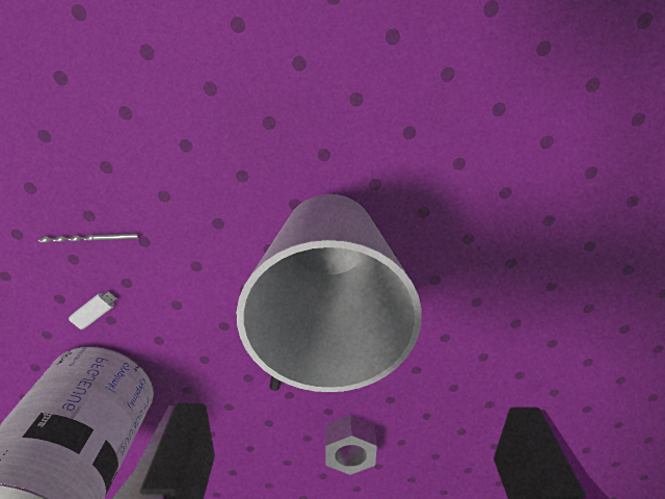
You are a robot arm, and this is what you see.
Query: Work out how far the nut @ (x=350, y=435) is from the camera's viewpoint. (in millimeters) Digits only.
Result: 314
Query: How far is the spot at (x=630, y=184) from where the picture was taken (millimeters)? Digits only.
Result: 248
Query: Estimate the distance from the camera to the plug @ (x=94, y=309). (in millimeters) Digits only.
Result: 279
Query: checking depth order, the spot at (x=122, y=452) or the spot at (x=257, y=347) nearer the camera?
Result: spot at (x=257, y=347)
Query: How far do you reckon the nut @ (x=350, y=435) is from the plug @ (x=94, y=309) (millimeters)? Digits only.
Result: 201
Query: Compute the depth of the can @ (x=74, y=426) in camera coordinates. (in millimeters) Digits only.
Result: 242
